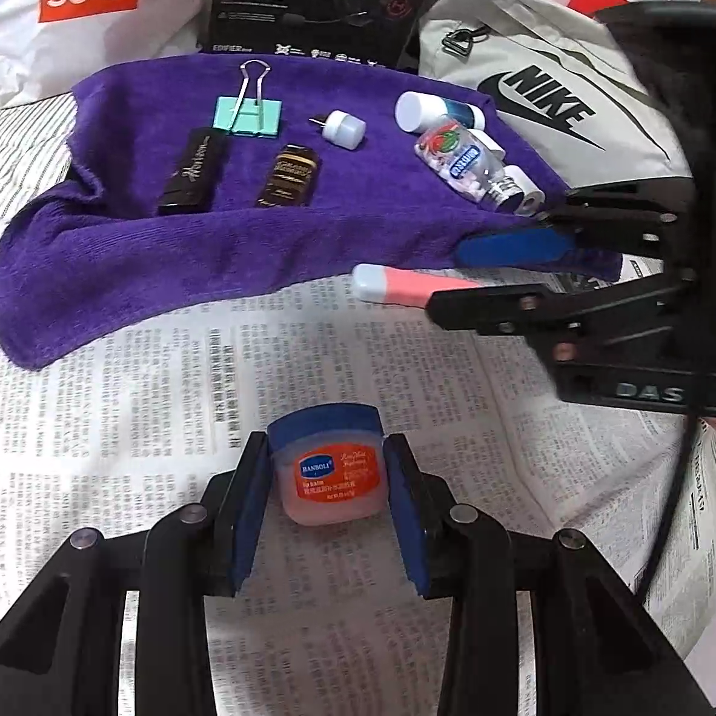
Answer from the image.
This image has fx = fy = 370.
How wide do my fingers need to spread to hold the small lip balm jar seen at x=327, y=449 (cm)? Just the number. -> 3.3
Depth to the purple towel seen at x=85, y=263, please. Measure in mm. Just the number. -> 108
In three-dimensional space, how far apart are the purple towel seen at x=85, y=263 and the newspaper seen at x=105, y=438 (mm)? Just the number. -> 62
